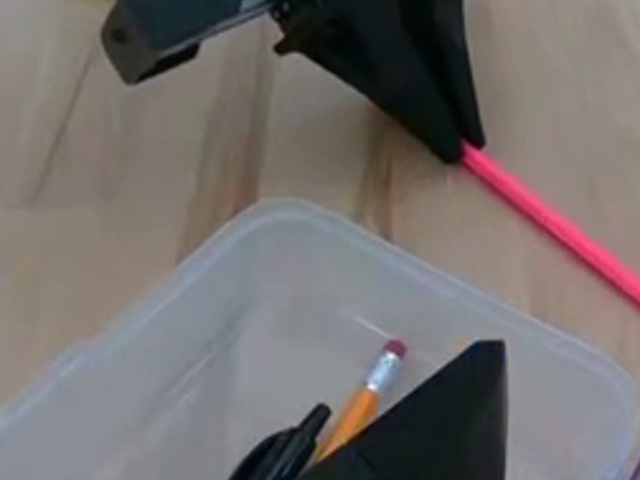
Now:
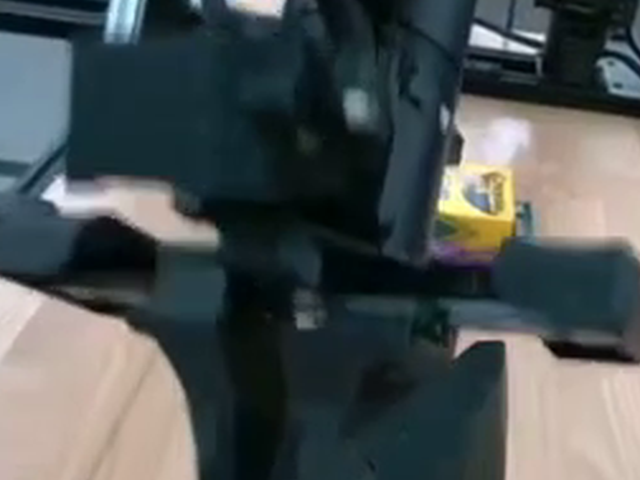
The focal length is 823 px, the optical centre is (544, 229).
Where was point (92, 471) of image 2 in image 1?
[42, 174]
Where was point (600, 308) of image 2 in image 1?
moved
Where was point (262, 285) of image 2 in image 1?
moved
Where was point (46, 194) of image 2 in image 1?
out of view
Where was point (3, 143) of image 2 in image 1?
out of view
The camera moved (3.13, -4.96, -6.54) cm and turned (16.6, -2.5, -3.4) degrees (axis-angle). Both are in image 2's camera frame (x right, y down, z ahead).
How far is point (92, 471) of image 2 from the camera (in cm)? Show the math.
Same point in image 1: (42, 174)
Lens distortion: small
Corrected for the turn = (42, 174) rotated by (-16.6, 2.5, 3.4) degrees = (79, 385)
Disparity in y = 385 − 471 = -86 px
Pixels from centre = 385 − 229 = 156 px
Depth = (focal length × move down − pixels from centre × move ahead) ÷ disparity = (823 × (-4.96) − 156 × (-6.54)) ÷ (-86) = (-4082.08 − (-1020.24)) ÷ (-86) = -3061.84 ÷ (-86) = 35.6 cm
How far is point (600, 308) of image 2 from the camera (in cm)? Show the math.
Same point in image 1: it moved, so can't triangulate
Depth by eye ≈ 18.0 cm
